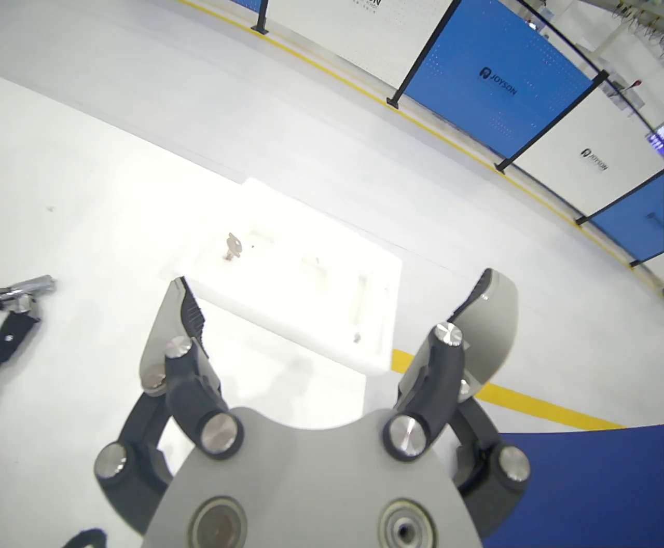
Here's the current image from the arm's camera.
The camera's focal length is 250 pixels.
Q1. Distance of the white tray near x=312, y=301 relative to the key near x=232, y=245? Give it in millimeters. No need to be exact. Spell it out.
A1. One hundred twenty-seven millimetres.

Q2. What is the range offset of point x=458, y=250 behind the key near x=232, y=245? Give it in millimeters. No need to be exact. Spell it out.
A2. One thousand three hundred eleven millimetres.

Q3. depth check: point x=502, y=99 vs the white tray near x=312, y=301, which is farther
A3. Point x=502, y=99.

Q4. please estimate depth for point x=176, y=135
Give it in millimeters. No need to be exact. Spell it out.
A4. One thousand two hundred ninety millimetres.

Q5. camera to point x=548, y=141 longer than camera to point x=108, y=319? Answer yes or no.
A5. Yes.

